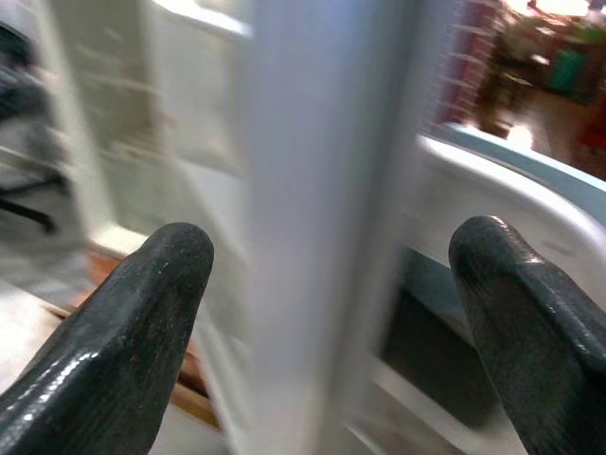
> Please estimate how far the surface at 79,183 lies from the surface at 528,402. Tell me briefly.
Estimated: 963 mm.
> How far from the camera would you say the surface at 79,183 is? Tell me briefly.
Maybe 857 mm.
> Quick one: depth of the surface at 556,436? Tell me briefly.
Its depth is about 63 mm.
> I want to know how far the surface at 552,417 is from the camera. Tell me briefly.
Maybe 64 mm.
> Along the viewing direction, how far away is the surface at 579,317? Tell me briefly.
Approximately 61 mm.
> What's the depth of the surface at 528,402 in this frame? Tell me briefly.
Somewhere near 69 mm.
